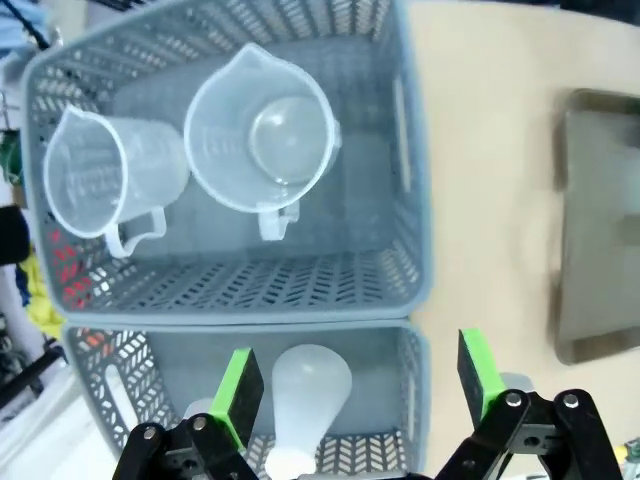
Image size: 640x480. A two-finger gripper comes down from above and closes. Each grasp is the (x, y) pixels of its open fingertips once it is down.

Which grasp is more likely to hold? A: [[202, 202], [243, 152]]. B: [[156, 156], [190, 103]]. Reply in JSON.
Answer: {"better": "A", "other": "misses"}

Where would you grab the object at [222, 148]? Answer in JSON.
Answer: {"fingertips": [[293, 135], [371, 152]]}

